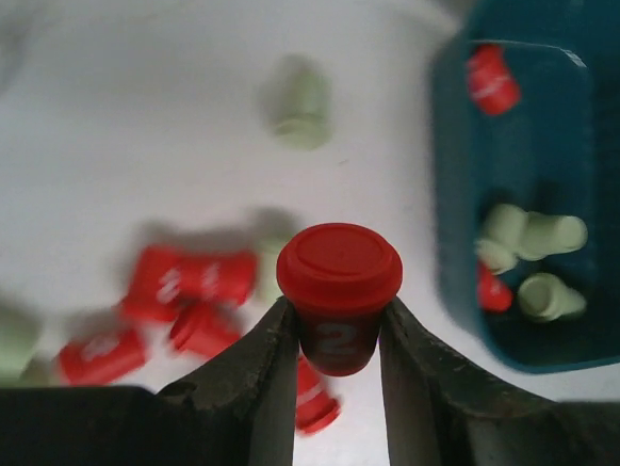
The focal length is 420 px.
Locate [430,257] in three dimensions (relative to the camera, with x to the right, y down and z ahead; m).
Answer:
(0.089, 0.018, 0.305)

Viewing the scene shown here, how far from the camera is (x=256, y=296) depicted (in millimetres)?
266

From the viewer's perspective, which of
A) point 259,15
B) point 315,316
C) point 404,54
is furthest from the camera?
point 404,54

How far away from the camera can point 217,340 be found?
0.808 feet

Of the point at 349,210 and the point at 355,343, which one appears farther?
the point at 349,210

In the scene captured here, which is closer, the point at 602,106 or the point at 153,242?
the point at 153,242

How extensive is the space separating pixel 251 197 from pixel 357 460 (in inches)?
7.94

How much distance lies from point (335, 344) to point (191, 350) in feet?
0.482

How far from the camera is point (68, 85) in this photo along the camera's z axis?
0.253 meters

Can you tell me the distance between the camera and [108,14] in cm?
25.6

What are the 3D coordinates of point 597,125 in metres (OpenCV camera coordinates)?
(0.227, -0.085, 0.324)

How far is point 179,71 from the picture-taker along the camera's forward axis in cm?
26.6

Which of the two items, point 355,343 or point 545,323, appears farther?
point 545,323

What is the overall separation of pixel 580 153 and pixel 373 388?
0.812ft

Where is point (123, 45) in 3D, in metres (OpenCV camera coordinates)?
(-0.115, -0.116, 0.259)

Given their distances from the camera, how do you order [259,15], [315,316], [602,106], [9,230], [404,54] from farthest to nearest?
1. [602,106]
2. [404,54]
3. [259,15]
4. [9,230]
5. [315,316]

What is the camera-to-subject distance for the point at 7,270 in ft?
0.814

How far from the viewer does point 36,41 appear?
0.249 m

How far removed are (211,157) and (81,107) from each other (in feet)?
0.269

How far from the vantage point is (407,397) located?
9.0cm

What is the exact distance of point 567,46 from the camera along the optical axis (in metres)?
0.315

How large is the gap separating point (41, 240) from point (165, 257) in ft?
0.259

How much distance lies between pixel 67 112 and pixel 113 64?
1.59 inches
